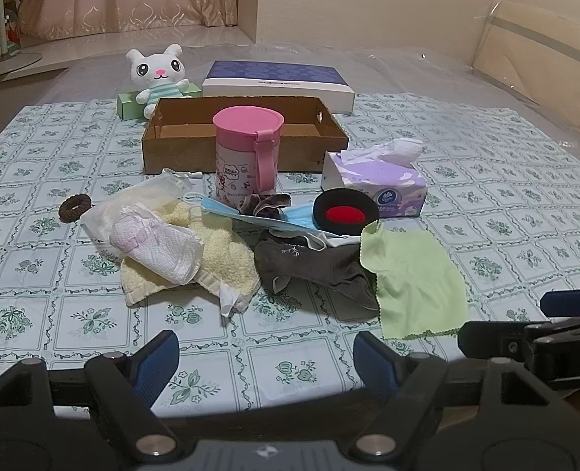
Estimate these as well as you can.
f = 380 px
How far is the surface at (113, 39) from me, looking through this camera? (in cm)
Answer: 169 cm.
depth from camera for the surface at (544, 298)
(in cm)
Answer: 23 cm.
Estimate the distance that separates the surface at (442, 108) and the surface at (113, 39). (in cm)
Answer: 171 cm.
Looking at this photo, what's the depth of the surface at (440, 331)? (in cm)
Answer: 39 cm.
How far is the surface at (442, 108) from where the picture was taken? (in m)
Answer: 1.03 m.
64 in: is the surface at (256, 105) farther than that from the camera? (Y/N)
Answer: N.
